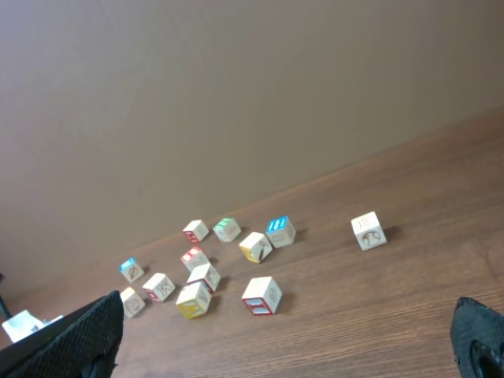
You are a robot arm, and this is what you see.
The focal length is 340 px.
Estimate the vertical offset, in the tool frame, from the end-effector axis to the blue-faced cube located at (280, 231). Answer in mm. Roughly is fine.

Down: 180mm

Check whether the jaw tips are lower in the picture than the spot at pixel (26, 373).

No

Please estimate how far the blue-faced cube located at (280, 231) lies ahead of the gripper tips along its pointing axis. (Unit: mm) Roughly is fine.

334mm

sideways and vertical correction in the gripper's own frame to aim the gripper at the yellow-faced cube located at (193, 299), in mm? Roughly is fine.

Left: 119mm, down: 231mm

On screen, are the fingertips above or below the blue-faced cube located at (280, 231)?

Below

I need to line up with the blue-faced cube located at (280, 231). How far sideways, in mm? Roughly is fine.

Left: 12mm

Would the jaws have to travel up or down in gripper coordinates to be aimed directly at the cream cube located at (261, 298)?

Down

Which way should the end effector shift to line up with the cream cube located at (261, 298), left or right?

Left

